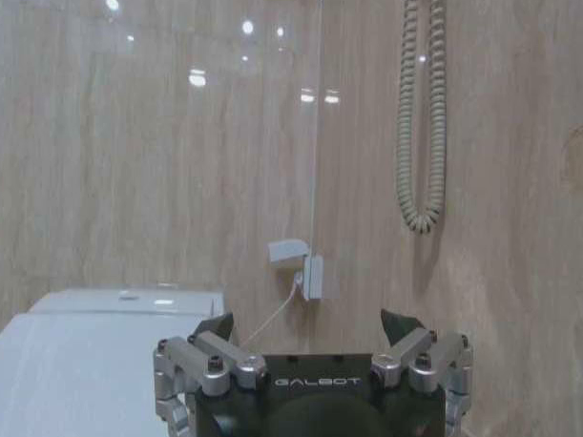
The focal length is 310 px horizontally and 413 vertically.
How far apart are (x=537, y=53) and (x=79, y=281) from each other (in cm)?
88.6

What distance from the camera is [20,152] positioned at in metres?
0.743

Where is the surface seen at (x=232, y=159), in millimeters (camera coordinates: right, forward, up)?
(-159, 827, 118)

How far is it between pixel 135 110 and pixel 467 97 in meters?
0.776

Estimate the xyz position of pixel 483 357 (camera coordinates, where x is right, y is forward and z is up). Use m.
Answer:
(0.160, 0.250, -0.087)

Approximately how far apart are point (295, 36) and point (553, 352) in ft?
2.789

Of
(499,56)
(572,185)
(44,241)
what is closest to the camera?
(572,185)

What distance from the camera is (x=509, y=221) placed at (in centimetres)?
23.1

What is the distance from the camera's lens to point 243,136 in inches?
32.98

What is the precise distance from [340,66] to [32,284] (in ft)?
2.654

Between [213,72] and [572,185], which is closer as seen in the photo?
[572,185]

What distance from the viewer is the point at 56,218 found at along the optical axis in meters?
0.742

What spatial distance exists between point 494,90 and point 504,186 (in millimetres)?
62

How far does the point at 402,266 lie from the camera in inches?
15.39

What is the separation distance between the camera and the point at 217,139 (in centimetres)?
82.5

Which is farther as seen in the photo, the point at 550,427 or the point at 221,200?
the point at 221,200

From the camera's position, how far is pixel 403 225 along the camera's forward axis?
15.42 inches

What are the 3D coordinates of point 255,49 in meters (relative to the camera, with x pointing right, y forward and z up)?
(-0.102, 0.867, 0.356)

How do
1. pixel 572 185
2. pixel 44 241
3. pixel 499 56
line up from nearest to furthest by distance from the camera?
pixel 572 185 < pixel 499 56 < pixel 44 241

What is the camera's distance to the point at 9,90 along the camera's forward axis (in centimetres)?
75.2

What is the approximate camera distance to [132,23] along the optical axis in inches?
32.22

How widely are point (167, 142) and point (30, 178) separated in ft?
1.054

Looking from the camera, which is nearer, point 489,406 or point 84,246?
point 489,406
